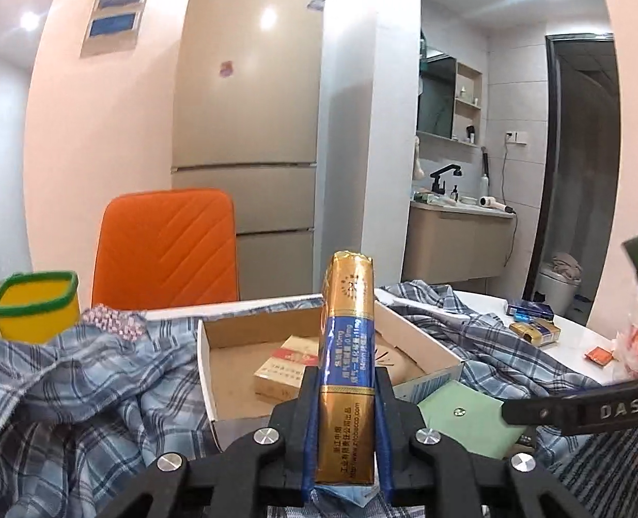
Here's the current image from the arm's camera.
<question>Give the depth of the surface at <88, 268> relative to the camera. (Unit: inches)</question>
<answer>53.5 inches.</answer>
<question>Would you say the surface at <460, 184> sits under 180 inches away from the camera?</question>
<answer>Yes.</answer>
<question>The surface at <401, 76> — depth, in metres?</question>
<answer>1.230 metres.</answer>
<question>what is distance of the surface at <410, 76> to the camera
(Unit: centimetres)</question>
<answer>124.2 centimetres.</answer>
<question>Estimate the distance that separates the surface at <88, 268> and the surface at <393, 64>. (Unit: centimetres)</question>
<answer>178.3 centimetres.</answer>
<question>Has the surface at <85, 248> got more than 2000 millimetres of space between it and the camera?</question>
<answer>No.</answer>
